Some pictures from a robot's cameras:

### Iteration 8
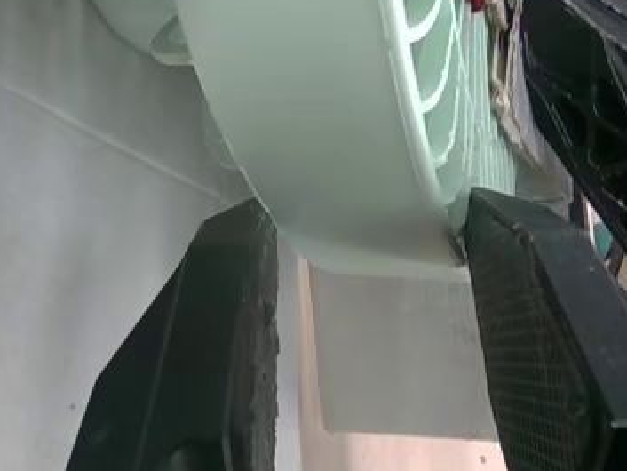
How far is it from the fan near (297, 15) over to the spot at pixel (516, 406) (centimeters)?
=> 4.8

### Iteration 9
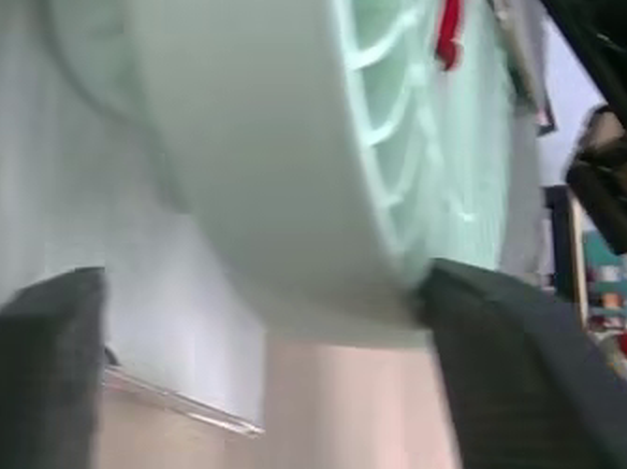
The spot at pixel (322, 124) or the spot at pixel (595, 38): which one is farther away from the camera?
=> spot at pixel (595, 38)
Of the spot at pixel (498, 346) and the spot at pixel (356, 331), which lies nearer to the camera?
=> spot at pixel (498, 346)
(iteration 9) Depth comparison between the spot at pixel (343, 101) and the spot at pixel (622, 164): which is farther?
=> spot at pixel (622, 164)
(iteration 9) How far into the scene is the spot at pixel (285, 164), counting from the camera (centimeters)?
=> 7.7
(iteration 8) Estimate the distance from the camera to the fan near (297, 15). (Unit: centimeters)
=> 6.7
